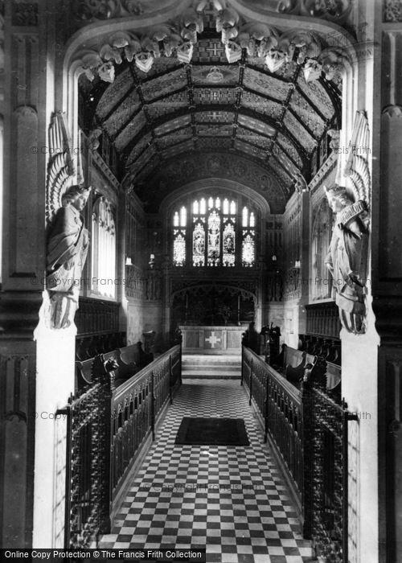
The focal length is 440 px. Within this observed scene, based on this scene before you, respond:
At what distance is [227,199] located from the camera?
18219 millimetres

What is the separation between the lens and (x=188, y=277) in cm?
1806

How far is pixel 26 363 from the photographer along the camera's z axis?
11.1 ft

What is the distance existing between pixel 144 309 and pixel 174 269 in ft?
6.75

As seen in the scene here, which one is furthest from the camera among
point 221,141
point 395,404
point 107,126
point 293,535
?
point 221,141

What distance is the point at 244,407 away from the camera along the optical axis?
9.58 meters

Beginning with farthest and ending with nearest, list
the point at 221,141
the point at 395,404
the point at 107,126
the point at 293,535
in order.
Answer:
the point at 221,141, the point at 107,126, the point at 293,535, the point at 395,404

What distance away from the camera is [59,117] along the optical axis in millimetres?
3580

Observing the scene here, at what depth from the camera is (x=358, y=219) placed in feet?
11.1

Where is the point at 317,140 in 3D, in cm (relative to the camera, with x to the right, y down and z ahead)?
(325, -392, 1224)

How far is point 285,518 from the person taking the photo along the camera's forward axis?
460 cm

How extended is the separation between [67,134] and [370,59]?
2.50 m

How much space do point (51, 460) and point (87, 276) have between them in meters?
7.78

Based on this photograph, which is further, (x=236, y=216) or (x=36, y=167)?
(x=236, y=216)

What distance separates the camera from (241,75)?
10.8 meters

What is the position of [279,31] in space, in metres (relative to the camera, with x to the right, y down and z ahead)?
(0.67, -2.12, 3.74)

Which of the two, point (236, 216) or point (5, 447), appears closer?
point (5, 447)

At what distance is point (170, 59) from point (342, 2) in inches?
277

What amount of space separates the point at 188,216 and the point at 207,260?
6.42 ft

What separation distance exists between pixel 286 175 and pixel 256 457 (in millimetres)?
12017

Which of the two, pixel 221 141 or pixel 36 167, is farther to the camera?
pixel 221 141

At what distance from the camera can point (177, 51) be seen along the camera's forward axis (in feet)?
13.1

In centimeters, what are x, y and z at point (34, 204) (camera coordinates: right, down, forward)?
(-130, -60, 344)
